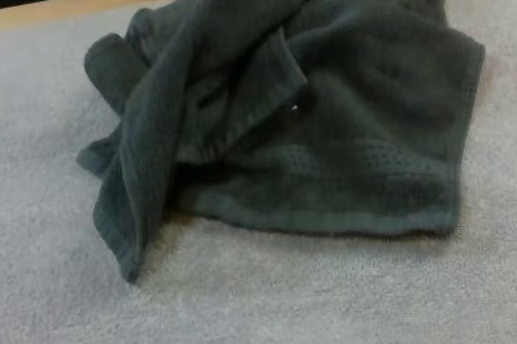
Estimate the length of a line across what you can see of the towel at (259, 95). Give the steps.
Real size ≈ 22.2 cm
Opposite edges: (121, 117), (481, 62)
Size in the image = √((481 - 121)² + (117 - 62)²) = 364 px
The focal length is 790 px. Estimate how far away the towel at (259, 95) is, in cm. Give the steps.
Distance = focal length · real size / size in the image = 790 · 22.2 / 364 = 48.2 cm
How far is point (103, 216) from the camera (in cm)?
48.8
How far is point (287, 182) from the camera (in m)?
0.467
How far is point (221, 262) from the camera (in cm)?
45.0
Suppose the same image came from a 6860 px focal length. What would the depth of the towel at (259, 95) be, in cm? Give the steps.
Distance = focal length · real size / size in the image = 6860 · 22.2 / 364 = 418.4 cm
